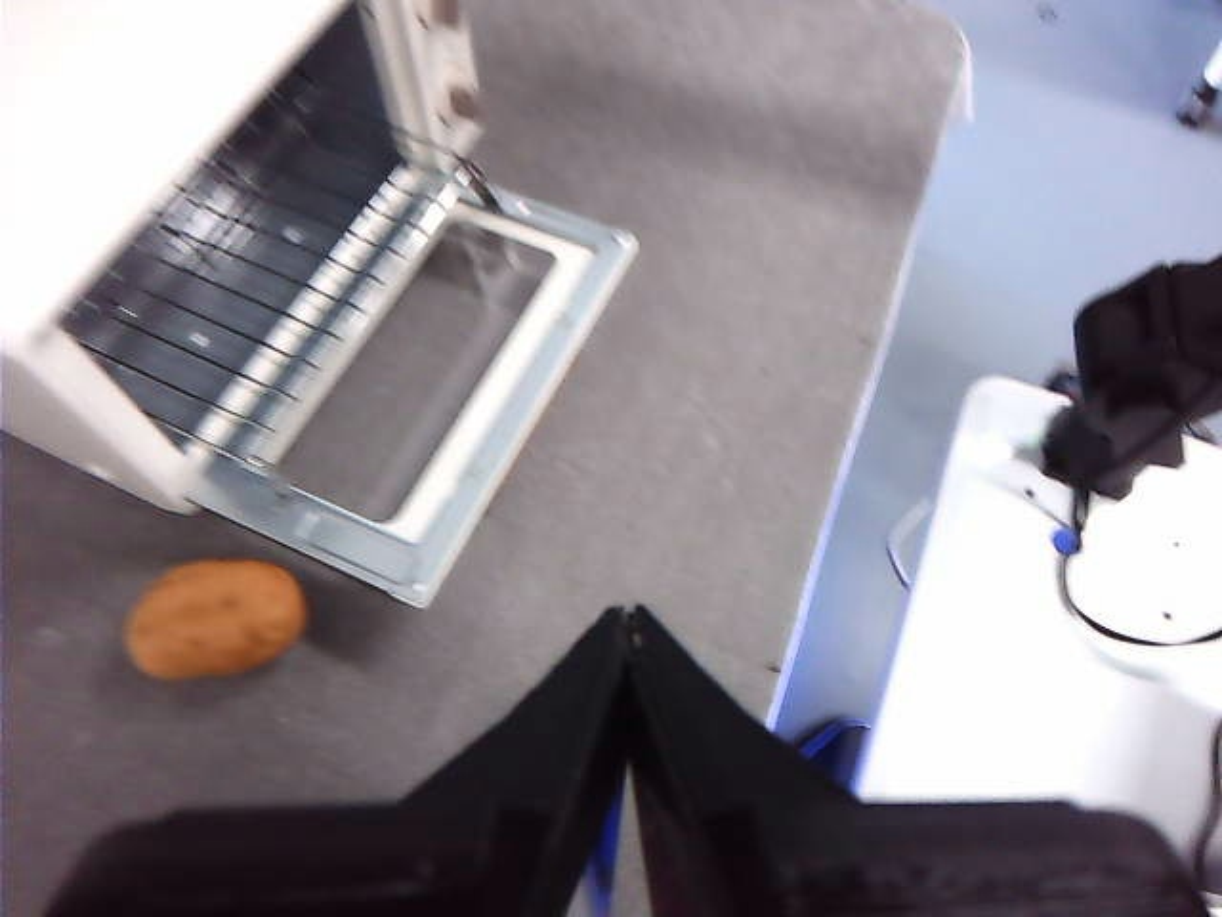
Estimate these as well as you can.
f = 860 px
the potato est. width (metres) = 0.066
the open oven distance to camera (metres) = 0.426
